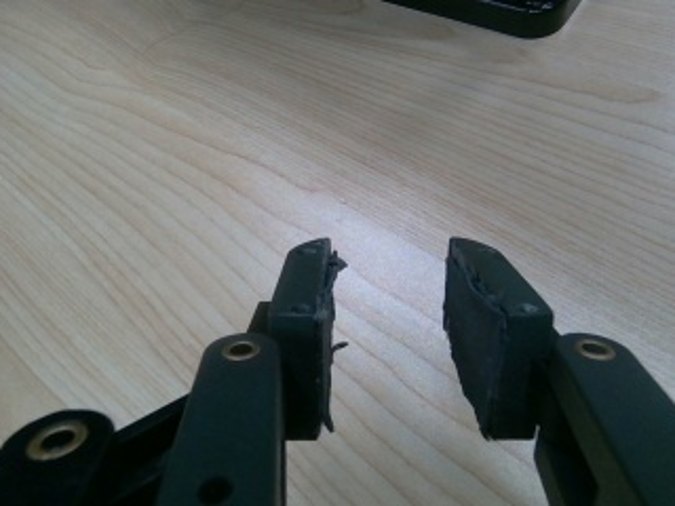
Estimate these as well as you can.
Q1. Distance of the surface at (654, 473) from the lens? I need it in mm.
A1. About 47 mm.

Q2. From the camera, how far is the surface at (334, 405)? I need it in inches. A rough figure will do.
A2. About 6 in.

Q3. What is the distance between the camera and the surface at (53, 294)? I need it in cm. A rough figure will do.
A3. About 19 cm.

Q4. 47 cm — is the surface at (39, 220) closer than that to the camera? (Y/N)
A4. Y.

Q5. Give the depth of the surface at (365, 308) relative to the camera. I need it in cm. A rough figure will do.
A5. About 15 cm.

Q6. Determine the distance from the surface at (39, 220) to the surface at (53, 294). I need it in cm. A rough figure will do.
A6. About 4 cm.

